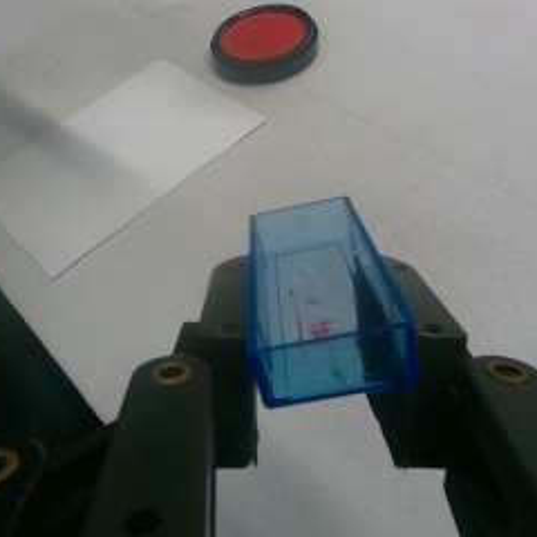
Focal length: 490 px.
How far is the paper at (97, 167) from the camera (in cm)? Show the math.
Real size ≈ 14.4 cm
Edges: (9, 233), (205, 87)
Apparent size = √((205 - 9)² + (233 - 87)²) = 244 px
Distance from the camera = focal length × real size / apparent size = 490 × 14.4 / 244 = 28.9 cm
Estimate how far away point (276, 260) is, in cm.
11.1
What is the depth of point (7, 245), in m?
0.255
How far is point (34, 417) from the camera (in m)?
0.212
